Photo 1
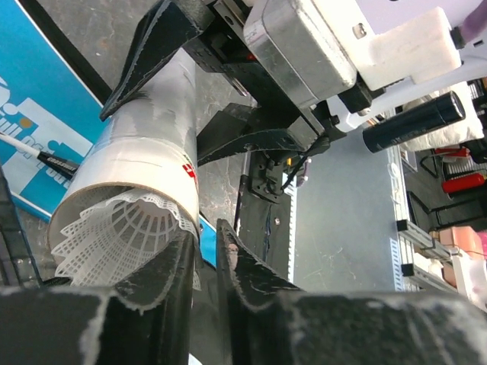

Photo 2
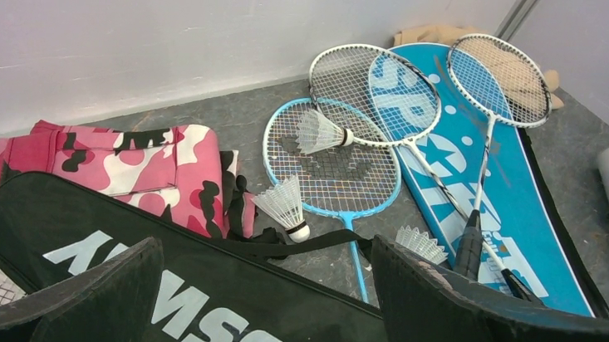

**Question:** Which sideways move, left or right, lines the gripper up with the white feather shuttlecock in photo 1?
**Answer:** left

